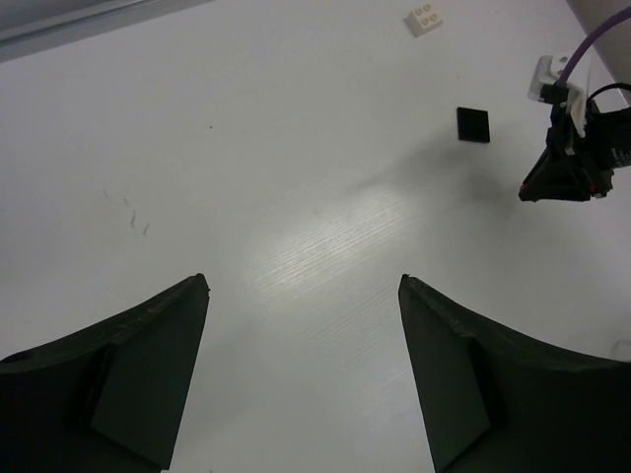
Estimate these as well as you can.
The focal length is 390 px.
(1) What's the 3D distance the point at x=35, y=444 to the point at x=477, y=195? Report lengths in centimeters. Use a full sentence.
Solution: The 3D distance between the point at x=35, y=444 and the point at x=477, y=195 comes to 54 centimeters.
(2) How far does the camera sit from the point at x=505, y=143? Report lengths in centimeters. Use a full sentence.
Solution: From the lens, the point at x=505, y=143 is about 55 centimeters away.
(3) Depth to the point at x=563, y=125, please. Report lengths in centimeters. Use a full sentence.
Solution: The point at x=563, y=125 appears at a camera distance of 38 centimeters.
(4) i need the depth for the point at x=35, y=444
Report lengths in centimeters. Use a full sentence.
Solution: The distance from the camera to the point at x=35, y=444 is 6 centimeters.
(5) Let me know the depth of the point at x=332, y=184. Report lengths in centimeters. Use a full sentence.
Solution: The point at x=332, y=184 has a depth from the camera of 48 centimeters.
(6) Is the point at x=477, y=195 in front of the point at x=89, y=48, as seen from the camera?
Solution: No.
